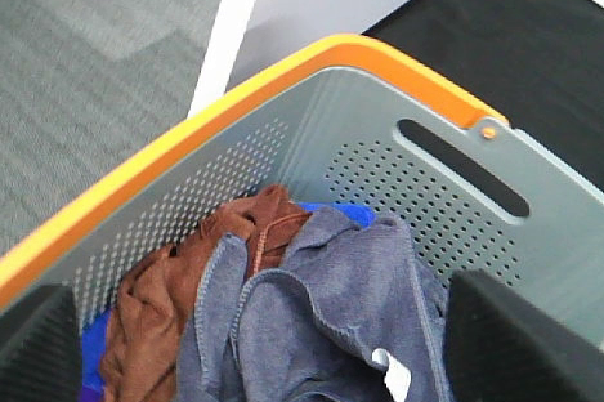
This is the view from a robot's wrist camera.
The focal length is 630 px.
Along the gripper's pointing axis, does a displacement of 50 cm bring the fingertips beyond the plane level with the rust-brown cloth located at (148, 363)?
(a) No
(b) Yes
b
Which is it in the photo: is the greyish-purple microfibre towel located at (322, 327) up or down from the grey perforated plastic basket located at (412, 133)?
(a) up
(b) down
b
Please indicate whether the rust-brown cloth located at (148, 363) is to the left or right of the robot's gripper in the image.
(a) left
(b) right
a
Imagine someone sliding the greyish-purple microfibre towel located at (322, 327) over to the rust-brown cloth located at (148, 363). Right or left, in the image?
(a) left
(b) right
a
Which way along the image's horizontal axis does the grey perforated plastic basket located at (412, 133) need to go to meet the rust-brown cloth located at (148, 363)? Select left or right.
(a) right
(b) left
b
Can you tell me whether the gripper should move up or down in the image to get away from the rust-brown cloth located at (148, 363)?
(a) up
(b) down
a
